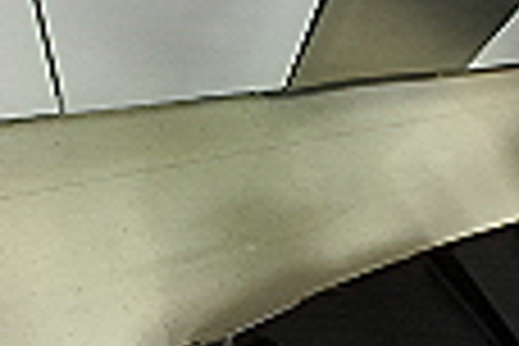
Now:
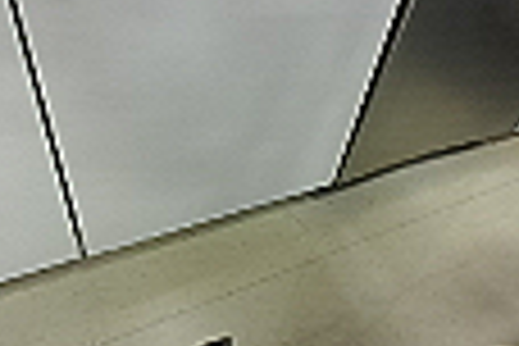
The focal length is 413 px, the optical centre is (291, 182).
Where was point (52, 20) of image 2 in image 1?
out of view
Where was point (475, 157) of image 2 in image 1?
[424, 88]
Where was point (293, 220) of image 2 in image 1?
[247, 115]
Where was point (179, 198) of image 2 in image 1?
[145, 75]
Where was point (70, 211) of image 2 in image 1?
[52, 70]
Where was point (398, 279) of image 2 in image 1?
[326, 177]
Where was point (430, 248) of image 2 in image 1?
[360, 157]
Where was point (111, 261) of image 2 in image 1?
[85, 123]
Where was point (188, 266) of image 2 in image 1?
[151, 137]
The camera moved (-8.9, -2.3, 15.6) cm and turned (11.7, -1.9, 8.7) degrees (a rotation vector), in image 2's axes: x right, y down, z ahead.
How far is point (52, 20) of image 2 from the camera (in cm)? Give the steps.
In image 1: out of view, so can't triangulate
Depth by eye ≈ 40.7 cm
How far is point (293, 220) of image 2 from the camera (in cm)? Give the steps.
In image 1: (247, 115)
Lens distortion: small
With the camera's turn undone = (247, 115) rotated by (-11.7, 1.9, -8.7) degrees = (258, 206)
Shift in x = 258 − 293 = -35 px
Pixels from centre = 258 − 291 = -33 px
Depth = (focal length × move right − pixels from centre × move ahead) ÷ shift = (413 × (-8.9) − (-33) × 15.6) ÷ (-35) = (-3675.7 − (-514.8)) ÷ (-35) = -3160.9 ÷ (-35) = 90.3 cm
